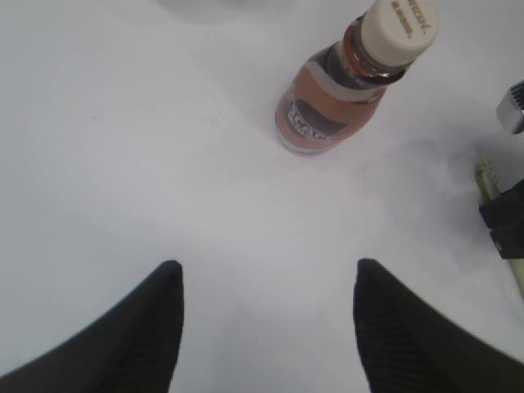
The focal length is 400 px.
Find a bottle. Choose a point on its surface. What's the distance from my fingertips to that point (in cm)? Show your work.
Where the fingertips would meet: at (270, 289), depth: about 12.0 cm
Bottle: at (333, 96), depth: about 22.7 cm
Ahead = object depth - fingertip depth = 22.7 - 12.0 = 10.7 cm
Right of the fingertips: about 3.8 cm
Down from the fingertips: about -8.1 cm
Distance = sqrt(ahead^2 + right^2 + down^2) = sqrt(10.7^2 + 3.8^2 + (-8.1)^2) = 13.9 cm
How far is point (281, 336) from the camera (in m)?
0.30
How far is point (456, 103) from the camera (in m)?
0.36
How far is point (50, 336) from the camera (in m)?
0.28
